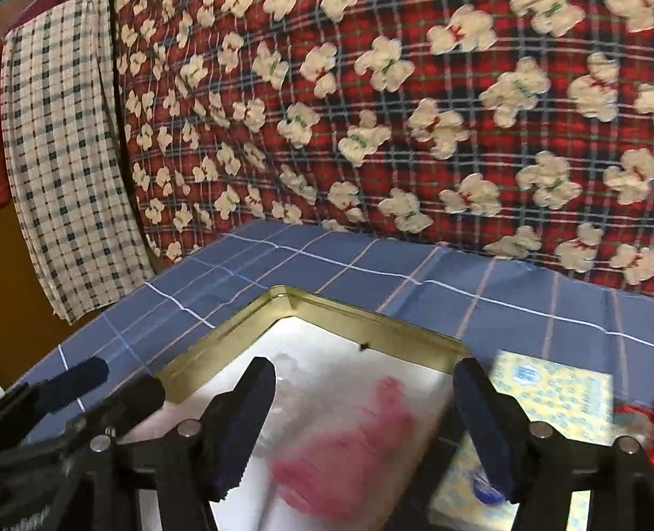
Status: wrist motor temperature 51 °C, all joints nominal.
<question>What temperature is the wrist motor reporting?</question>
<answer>The wrist motor is reporting 51 °C.</answer>
<question>Need to know the nearer one: the yellow patterned tissue pack located at x=551, y=390 or pixel x=158, y=426. Reply in plain English.</question>
<answer>Of pixel x=158, y=426 and the yellow patterned tissue pack located at x=551, y=390, the one nearer the lens is the yellow patterned tissue pack located at x=551, y=390.</answer>
<question>Pixel x=223, y=59 — depth in centimetres? Reply in plain English.</question>
<answer>In this image, the depth of pixel x=223, y=59 is roughly 46.5 centimeters.</answer>
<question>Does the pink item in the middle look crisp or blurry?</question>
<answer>Rather blurry</answer>
<question>Give me the depth of pixel x=412, y=490. In centimetres, please. Reply in plain English.</question>
<answer>Seen from the camera, pixel x=412, y=490 lies at a depth of 16.5 centimeters.</answer>
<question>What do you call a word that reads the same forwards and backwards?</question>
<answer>A palindrome</answer>
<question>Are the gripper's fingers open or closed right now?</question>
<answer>The gripper fingers are open.</answer>
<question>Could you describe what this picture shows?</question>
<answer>Black gripper fingers reach over a gold-rimmed tray holding something pink, next to a pale yellow patterned box on blue plaid cloth, with red plaid floral fabric and a black-and-white checked cloth behind.</answer>
<question>i need the depth for pixel x=305, y=440
In centimetres, please. Reply in plain English.</question>
<answer>Pixel x=305, y=440 appears at a camera distance of 20.8 centimeters.</answer>
